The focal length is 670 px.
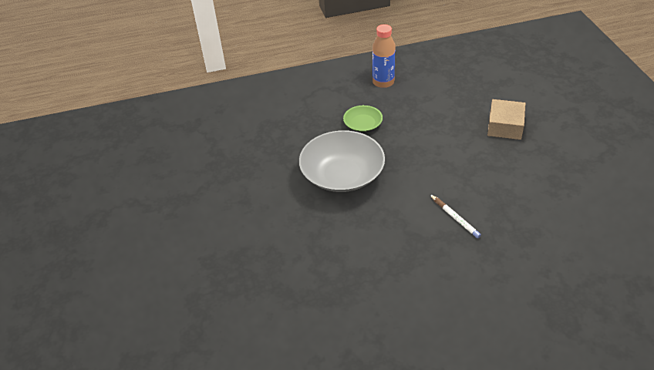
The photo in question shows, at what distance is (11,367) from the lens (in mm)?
1032

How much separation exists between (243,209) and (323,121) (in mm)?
284

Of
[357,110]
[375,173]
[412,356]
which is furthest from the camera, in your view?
[357,110]

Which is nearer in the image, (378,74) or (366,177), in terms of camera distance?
(366,177)

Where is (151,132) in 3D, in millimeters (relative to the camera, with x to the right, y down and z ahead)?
(-370, -111, 1409)

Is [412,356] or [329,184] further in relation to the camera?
[329,184]

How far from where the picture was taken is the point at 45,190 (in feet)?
4.27

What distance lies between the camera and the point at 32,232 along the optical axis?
122.7 cm

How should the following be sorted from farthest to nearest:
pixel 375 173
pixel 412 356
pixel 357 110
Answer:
pixel 357 110
pixel 375 173
pixel 412 356

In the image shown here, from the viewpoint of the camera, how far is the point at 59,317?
42.98 inches

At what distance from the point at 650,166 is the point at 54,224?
3.680 feet

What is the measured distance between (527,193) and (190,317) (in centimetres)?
64.0

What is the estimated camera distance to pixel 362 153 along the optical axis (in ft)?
4.29

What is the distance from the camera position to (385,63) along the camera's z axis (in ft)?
4.69

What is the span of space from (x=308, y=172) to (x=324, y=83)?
1.000 feet

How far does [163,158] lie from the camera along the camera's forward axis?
1.35 m

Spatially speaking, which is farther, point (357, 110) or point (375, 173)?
point (357, 110)

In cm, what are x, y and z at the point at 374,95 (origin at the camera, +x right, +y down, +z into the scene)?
(10.3, -19.6, 145.8)

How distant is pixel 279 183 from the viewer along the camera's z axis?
128.3cm

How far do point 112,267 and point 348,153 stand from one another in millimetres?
489

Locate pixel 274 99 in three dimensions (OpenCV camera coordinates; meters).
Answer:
(-0.116, -0.189, 1.466)

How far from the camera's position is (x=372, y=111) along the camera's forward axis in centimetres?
140.3

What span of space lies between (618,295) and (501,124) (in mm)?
406
